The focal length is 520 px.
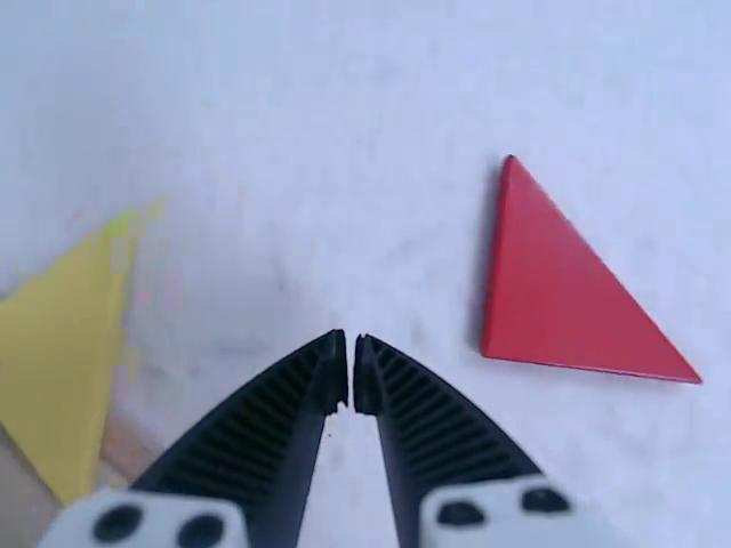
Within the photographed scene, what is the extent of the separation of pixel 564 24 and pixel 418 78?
5.5cm

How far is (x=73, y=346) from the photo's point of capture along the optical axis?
0.18 meters

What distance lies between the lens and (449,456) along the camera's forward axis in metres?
0.09

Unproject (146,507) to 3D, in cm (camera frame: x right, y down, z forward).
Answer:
(-3.1, 3.5, 7.5)

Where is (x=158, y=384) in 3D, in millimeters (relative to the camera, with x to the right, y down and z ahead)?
(-68, 40, 177)

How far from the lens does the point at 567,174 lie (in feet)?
0.58

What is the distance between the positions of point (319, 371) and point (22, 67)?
17.6cm

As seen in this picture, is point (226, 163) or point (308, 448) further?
point (226, 163)

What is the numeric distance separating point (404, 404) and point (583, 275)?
95 millimetres

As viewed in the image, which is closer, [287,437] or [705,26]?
[287,437]

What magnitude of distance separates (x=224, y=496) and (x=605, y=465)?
13.2 cm

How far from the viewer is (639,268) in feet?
0.56

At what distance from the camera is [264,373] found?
0.11 m

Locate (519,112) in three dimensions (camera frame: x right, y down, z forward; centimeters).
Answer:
(5.6, -5.4, 18.1)

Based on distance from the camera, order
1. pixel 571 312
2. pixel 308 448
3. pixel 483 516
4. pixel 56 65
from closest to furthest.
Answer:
pixel 483 516 → pixel 308 448 → pixel 571 312 → pixel 56 65

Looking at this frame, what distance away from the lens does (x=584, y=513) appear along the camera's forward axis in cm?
7.5

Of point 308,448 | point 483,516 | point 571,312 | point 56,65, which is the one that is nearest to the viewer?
point 483,516

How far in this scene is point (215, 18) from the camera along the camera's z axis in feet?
0.63

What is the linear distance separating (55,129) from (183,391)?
10.8cm

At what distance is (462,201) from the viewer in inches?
7.02

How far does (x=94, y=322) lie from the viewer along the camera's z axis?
0.18 metres

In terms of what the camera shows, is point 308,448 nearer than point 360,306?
Yes

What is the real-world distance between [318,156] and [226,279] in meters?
0.05
